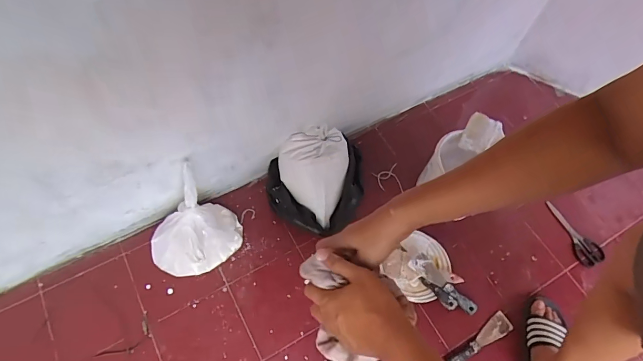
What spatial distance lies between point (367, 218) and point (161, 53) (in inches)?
16.46

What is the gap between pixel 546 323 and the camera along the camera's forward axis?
94.1 cm

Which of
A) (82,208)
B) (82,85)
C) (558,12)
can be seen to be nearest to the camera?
(82,85)

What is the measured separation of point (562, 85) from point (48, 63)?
4.866 ft

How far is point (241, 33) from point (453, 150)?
2.188ft

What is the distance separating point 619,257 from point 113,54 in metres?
0.92

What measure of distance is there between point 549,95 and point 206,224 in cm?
122.0

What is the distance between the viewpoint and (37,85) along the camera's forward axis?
0.57 meters

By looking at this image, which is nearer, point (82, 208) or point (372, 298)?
point (372, 298)

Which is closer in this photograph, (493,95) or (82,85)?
(82,85)

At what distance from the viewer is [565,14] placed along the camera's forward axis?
121.0 cm

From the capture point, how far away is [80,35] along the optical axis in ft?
1.73

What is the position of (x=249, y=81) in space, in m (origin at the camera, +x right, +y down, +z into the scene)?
(-0.144, -0.199, 0.761)

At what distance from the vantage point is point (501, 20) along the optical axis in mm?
1117

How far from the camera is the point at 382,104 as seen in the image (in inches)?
45.49

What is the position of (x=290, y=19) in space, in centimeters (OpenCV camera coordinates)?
(-5.6, -29.3, 68.7)

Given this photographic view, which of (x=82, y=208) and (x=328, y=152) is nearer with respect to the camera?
(x=82, y=208)

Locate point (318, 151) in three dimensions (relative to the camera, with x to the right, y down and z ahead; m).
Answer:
(-0.008, -0.079, 1.018)

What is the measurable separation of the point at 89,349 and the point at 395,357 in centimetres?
84.6

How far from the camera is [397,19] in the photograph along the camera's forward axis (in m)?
0.86

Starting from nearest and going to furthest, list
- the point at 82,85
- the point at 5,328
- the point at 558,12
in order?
the point at 82,85 → the point at 5,328 → the point at 558,12

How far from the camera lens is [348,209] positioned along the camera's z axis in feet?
3.49

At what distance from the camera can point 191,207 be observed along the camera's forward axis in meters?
0.91
